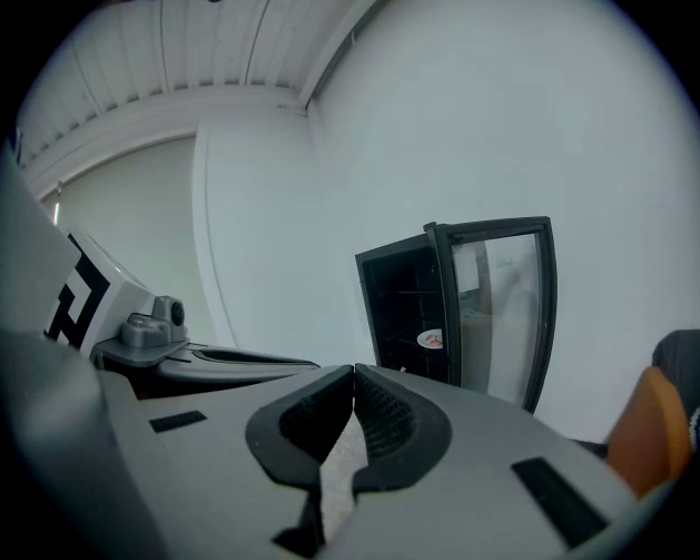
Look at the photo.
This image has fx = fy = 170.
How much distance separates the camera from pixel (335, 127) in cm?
112.3 centimeters.
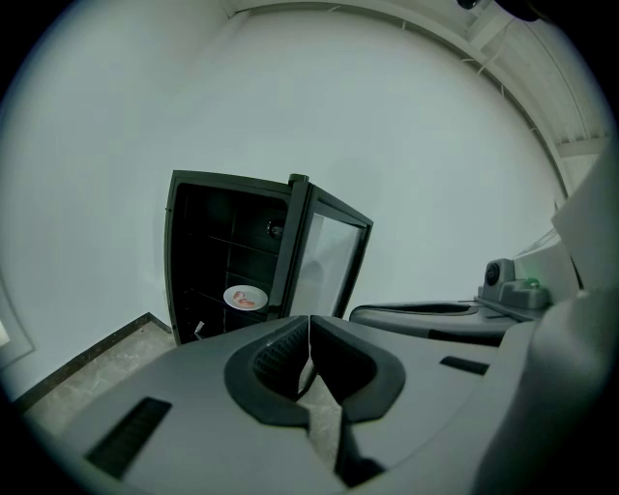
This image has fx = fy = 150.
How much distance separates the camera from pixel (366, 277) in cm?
60.6 centimeters.
